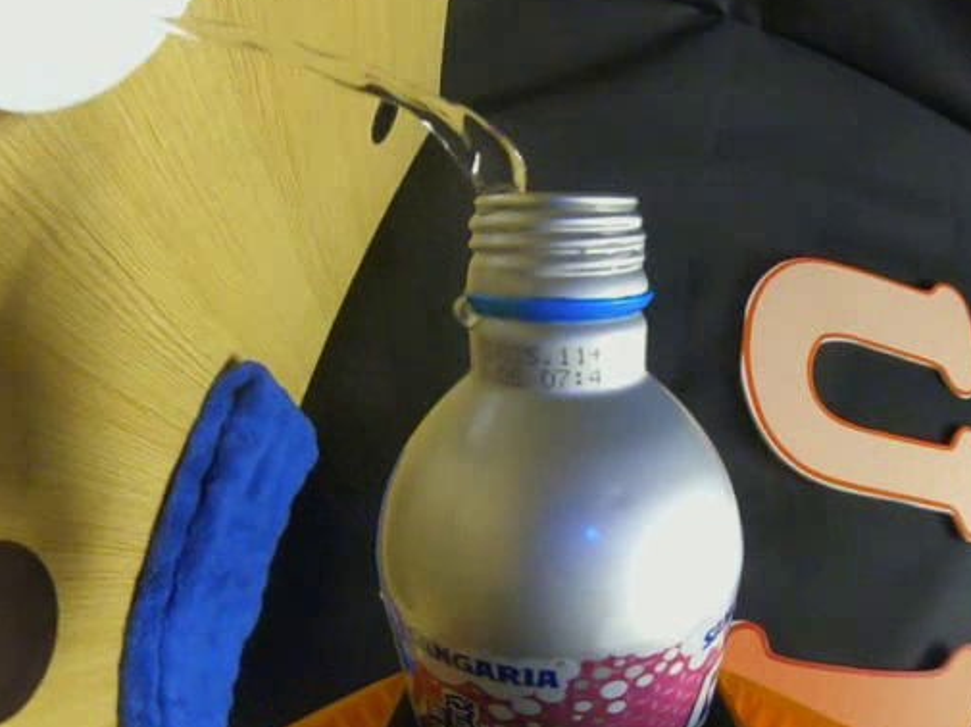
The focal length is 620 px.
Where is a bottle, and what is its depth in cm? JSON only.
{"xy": [562, 547], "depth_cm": 8.0}
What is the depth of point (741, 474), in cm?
47.0
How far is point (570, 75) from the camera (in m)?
0.566
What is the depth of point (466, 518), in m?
0.084
